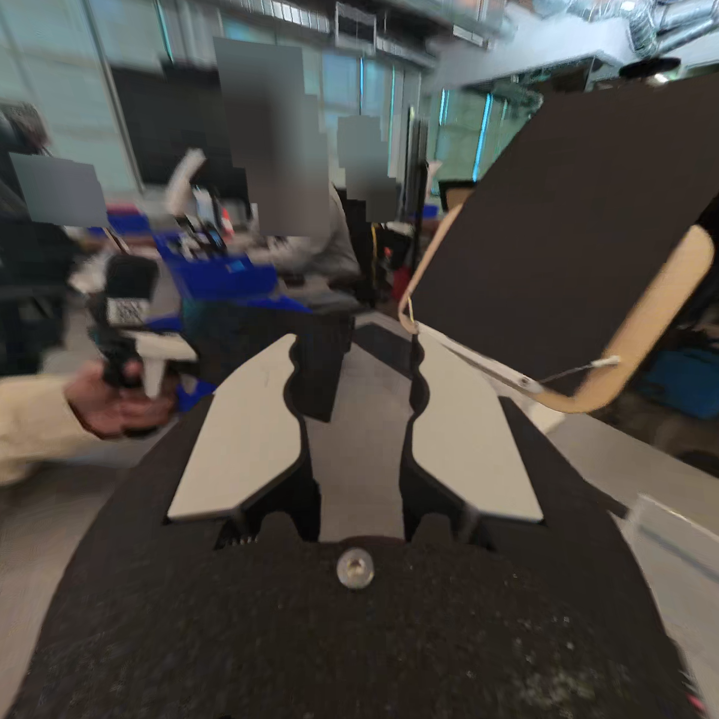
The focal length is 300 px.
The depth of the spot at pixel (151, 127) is 2888 mm.
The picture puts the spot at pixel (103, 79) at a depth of 3529 mm.
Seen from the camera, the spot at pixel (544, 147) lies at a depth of 458 mm.
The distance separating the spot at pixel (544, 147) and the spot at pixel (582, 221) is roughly 166 mm.
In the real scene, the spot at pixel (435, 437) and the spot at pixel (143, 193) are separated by 5473 mm, point to point.
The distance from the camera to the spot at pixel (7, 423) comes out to 319 mm.
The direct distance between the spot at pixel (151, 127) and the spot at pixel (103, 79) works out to 1587 mm.
